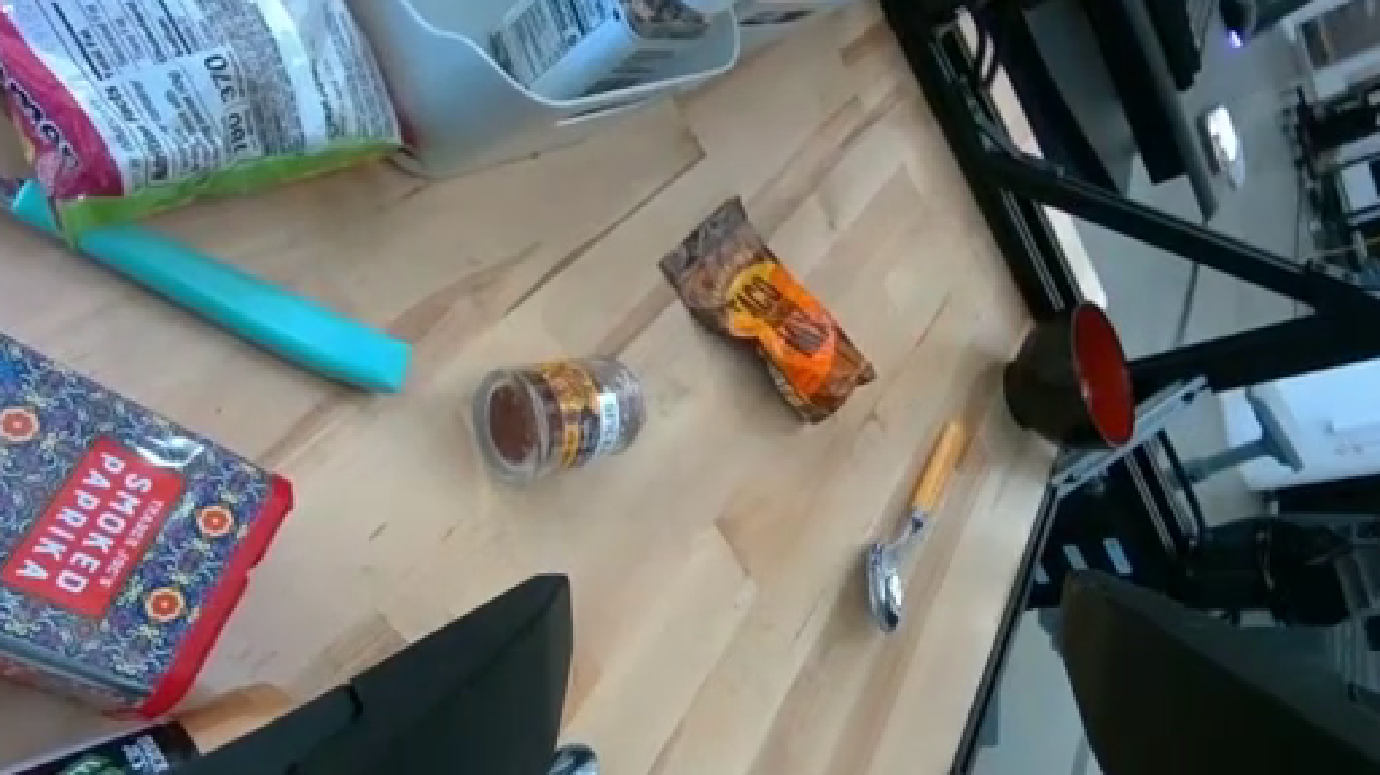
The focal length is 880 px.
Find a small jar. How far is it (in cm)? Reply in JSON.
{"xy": [555, 413], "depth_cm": 30.4}
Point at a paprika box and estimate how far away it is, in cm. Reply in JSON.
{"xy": [49, 512], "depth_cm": 19.1}
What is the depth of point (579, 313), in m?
0.372
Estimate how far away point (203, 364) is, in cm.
26.0
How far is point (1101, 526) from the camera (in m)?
0.827
